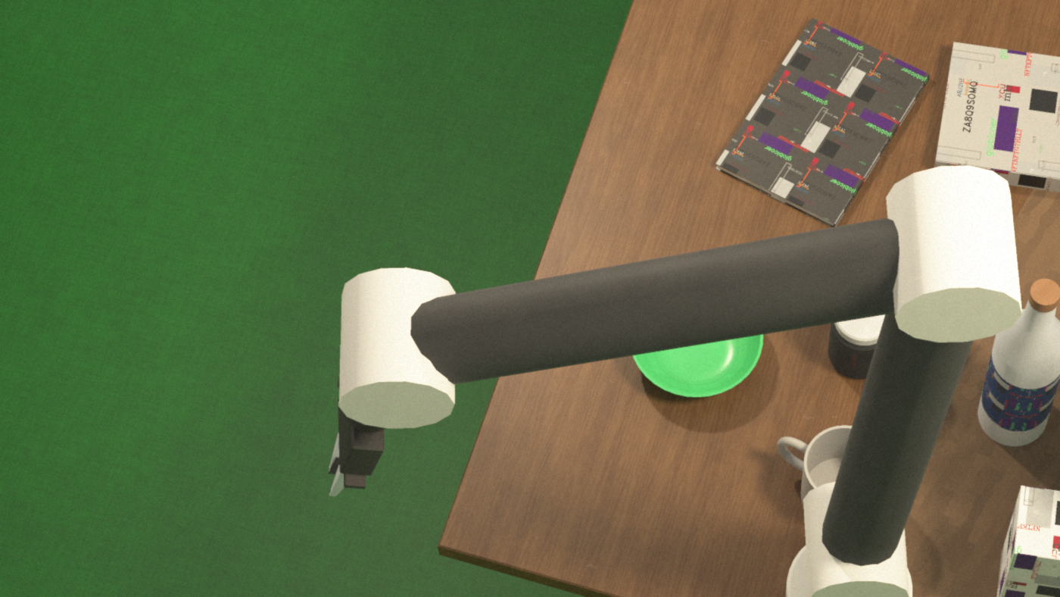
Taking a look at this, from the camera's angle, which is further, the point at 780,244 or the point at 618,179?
the point at 618,179

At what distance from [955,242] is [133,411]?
188.2cm

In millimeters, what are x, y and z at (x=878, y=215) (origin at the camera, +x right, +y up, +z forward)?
(400, 95, 3153)

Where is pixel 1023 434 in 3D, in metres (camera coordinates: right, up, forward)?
(0.536, -0.148, 2.989)

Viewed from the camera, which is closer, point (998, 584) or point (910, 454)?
point (910, 454)

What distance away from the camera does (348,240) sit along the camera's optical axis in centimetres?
393.6

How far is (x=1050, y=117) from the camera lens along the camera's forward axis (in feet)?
10.382

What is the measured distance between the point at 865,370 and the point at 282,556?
102.2cm

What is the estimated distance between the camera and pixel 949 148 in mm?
3152

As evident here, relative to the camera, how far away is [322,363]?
12.635 ft

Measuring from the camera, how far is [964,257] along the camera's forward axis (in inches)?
85.77

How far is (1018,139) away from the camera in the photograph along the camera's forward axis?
10.344 ft

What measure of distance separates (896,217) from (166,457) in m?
1.783

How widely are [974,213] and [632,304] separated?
299mm

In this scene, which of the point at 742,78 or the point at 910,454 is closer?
the point at 910,454

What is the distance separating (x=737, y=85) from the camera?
10.627 ft

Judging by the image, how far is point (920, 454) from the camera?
2.515m
